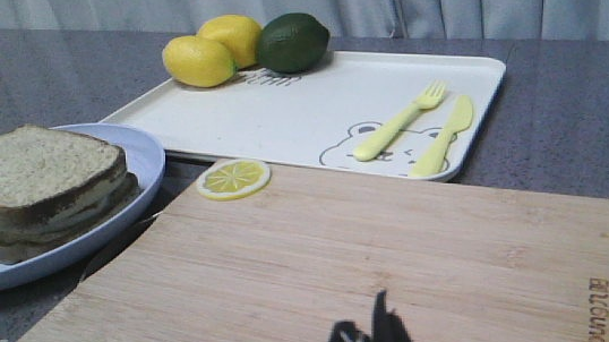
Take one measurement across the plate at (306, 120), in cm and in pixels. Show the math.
Real size: about 38.0 cm
Opposite edges: (129, 103), (483, 119)
Apparent size = sqrt((483 - 129)^2 + (119 - 103)^2) = 354 px
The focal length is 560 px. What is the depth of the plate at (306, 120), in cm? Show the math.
Depth = focal length * real size / apparent size = 560 * 38.0 / 354 = 60.1 cm
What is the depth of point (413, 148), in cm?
49.1
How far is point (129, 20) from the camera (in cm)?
89.8
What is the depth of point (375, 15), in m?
0.76
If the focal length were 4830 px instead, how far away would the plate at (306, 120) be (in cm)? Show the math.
Depth = focal length * real size / apparent size = 4830 * 38.0 / 354 = 518.5 cm
